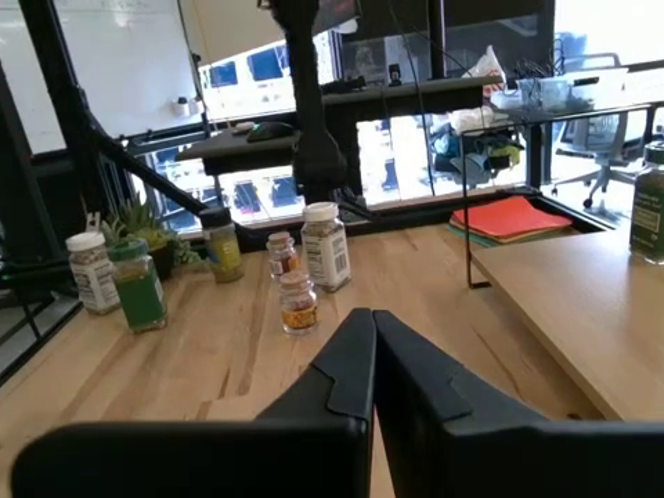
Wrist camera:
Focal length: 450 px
> How far away from the viewer does the spot at pixel <205, 388> sit?
[a] 16 inches
[b] 10 inches
[c] 26 inches
a
> How do the spot at pixel <170, 204> and the spot at pixel <471, 305> compare, which is closer to the camera?
[a] the spot at pixel <170, 204>
[b] the spot at pixel <471, 305>
b
> For this photo, is the spot at pixel <610, 139> or the spot at pixel <259, 275> closer to the camera?
[a] the spot at pixel <610, 139>
[b] the spot at pixel <259, 275>
b
> From this vantage point, how far off is the spot at pixel <266, 264>?
[a] 28 inches
[b] 57 inches
a
> Roughly how far is the spot at pixel <471, 305> from the spot at pixel <610, 139> in the actual scene?
[a] 70 inches
[b] 128 inches
b
> camera to the spot at pixel <107, 375> distance pls
[a] 18 inches
[b] 39 inches
a
